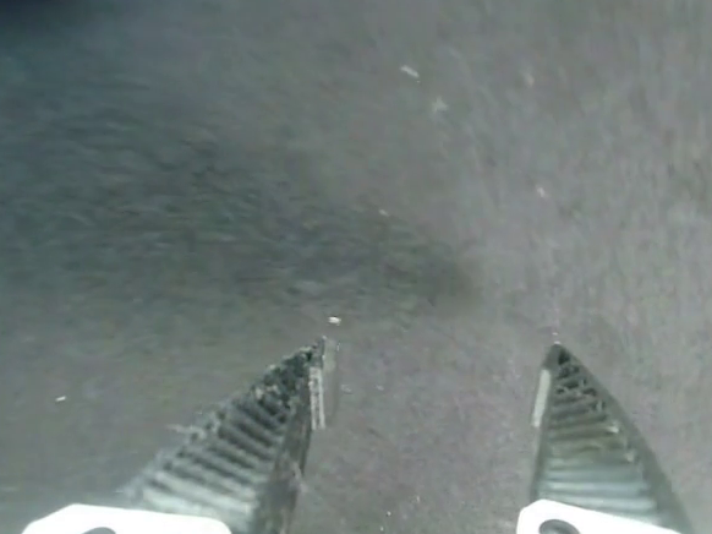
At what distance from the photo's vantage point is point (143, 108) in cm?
13.7

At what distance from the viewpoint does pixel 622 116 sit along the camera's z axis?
0.432 ft

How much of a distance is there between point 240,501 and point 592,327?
10.4 centimetres

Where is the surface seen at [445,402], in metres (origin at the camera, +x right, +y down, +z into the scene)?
(0.026, 0.038, 0.155)

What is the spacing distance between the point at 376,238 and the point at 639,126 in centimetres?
6.9

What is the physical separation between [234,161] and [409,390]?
78mm

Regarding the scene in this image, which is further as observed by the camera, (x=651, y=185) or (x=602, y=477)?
(x=651, y=185)

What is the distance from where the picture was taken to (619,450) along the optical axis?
91mm

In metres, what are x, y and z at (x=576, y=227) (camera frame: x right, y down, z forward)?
(0.056, -0.010, 0.139)

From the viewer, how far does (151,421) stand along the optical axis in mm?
161

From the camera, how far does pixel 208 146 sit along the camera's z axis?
0.456 ft

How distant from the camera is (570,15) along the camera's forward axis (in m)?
0.13

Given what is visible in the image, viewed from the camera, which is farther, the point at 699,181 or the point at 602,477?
the point at 699,181

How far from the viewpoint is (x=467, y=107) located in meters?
0.13

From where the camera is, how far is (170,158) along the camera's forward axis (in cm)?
14.0

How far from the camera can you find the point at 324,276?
0.481 feet

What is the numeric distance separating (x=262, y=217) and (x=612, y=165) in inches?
3.48

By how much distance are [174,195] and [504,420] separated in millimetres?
109

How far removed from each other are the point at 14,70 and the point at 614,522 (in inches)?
6.16

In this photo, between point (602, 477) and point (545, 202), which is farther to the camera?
point (545, 202)

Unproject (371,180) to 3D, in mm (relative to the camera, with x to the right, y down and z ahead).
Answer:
(4, -22, 139)
